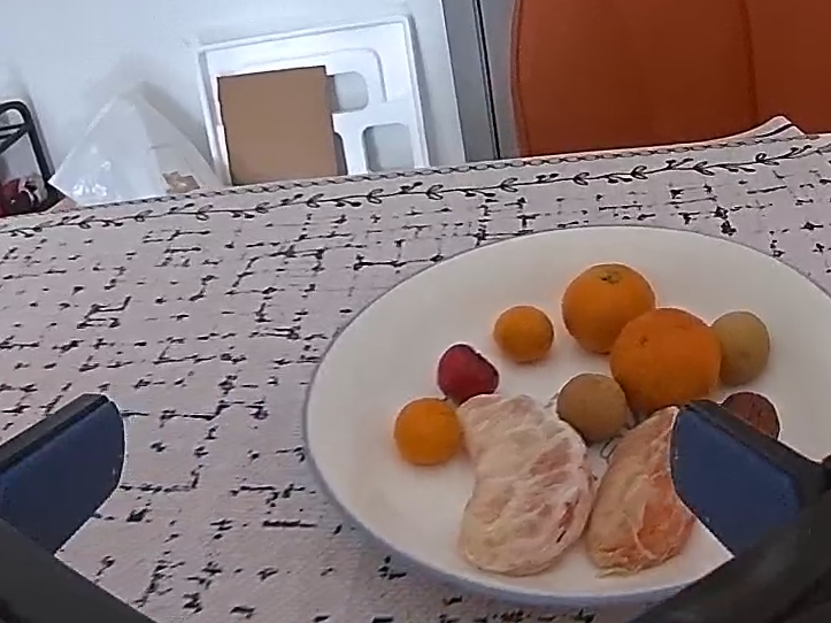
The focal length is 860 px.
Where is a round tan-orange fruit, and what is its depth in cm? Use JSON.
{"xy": [607, 298], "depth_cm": 34.0}
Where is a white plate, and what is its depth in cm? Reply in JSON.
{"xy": [377, 364], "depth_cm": 34.0}
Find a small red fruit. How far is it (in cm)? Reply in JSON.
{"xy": [467, 375], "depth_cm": 33.1}
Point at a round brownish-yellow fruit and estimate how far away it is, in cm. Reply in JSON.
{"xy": [594, 406], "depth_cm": 29.7}
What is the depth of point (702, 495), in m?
0.11
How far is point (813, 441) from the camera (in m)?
0.26
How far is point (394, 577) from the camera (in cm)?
27.0
